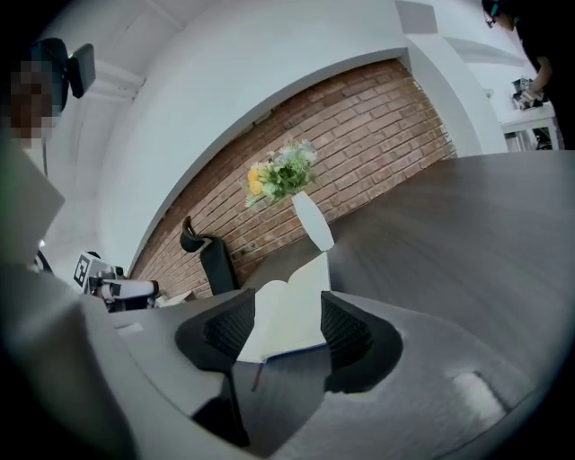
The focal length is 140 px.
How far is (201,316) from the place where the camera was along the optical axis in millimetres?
49

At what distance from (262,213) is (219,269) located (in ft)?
1.263

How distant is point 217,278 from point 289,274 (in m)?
0.518

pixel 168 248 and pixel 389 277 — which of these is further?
pixel 168 248

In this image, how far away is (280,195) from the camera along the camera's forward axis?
42.4 cm

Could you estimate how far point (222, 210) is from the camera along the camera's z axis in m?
0.792

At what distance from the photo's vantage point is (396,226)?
30.4 centimetres

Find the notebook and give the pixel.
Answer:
(290,309)

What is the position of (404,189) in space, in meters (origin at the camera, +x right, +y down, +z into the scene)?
(0.513, -0.168, 0.467)

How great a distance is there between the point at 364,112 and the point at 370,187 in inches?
15.26

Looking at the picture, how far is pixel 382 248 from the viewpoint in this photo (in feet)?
0.897

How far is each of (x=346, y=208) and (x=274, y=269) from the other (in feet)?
1.482

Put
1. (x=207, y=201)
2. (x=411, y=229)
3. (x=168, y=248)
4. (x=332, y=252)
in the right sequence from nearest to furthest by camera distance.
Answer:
(x=411, y=229) → (x=332, y=252) → (x=207, y=201) → (x=168, y=248)

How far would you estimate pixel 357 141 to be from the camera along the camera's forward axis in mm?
552

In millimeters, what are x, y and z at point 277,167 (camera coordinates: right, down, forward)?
(-24, -157, 336)

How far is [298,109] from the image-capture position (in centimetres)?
55.8

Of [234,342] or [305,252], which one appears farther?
[305,252]

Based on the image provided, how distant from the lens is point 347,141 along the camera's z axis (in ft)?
1.839
